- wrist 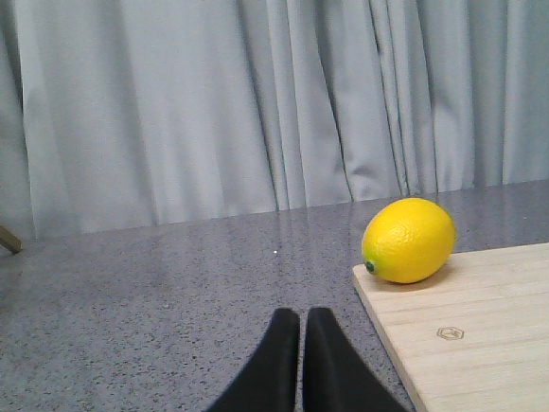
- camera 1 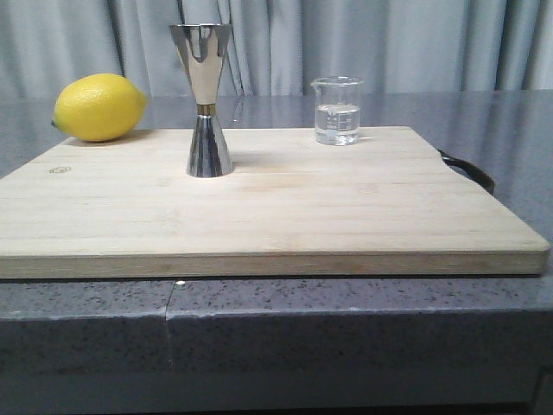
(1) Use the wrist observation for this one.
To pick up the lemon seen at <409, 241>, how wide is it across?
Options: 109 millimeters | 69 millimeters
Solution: 69 millimeters
